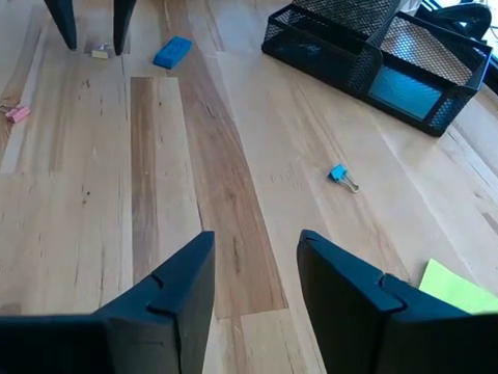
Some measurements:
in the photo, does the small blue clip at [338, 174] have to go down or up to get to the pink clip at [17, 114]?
up

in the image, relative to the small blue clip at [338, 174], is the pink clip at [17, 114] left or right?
left

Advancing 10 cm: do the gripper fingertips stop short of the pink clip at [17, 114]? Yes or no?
Yes

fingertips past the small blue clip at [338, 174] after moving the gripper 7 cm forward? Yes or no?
No

